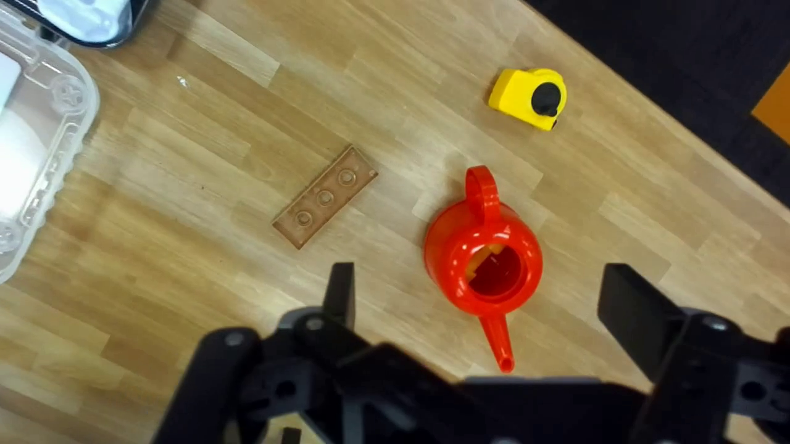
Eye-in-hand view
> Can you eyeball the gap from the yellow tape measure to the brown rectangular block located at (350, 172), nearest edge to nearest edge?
0.13 m
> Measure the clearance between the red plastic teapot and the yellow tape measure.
0.06 m
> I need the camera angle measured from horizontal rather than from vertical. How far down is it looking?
76 degrees
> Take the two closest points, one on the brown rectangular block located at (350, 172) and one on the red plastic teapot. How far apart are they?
0.07 m
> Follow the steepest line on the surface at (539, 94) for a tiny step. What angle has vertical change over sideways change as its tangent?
7 degrees
